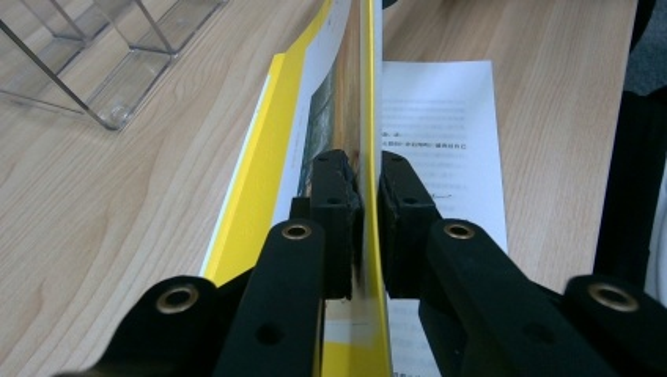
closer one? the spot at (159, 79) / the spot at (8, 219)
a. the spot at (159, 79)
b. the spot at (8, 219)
b. the spot at (8, 219)
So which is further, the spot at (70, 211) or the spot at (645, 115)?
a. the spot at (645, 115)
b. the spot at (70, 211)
a. the spot at (645, 115)
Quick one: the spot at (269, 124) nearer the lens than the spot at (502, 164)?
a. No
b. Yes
a. No
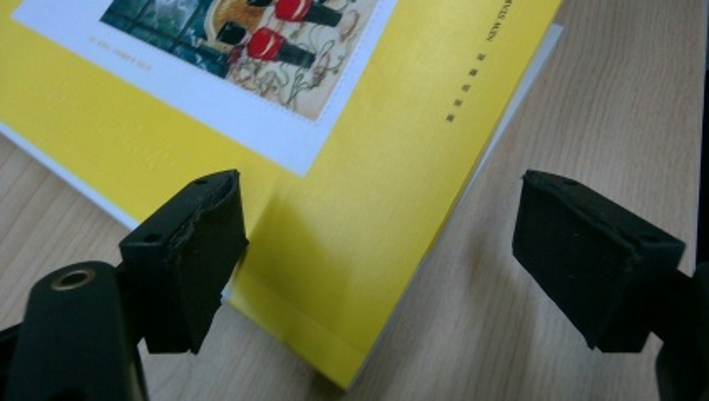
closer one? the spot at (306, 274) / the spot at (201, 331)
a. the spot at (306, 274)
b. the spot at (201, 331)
b. the spot at (201, 331)
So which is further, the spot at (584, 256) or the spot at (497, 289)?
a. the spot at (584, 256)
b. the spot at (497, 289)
b. the spot at (497, 289)
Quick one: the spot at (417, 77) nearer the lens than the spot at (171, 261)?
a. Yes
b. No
b. No
